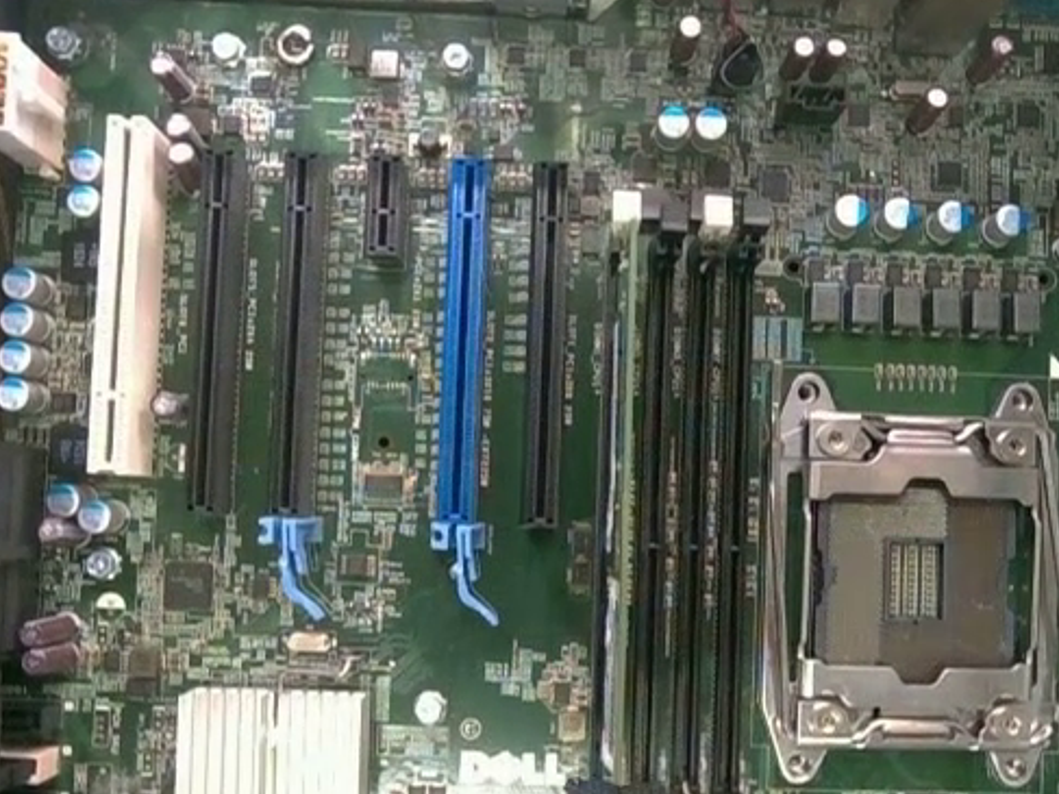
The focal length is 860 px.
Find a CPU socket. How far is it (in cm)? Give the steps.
Position in the image: (914, 573)
Endpoints: (919, 749), (925, 416)
Size in the image = sqrt((925 - 919)**2 + (749 - 416)**2) = 333 px
Real size ~ 8.4 cm
Distance = focal length * real size / size in the image = 860 * 8.4 / 333 = 21.7 cm
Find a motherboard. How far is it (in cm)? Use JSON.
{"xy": [673, 392], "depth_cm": 21.9}
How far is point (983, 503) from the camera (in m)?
0.219
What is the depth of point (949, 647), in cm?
21.8
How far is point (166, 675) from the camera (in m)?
0.215
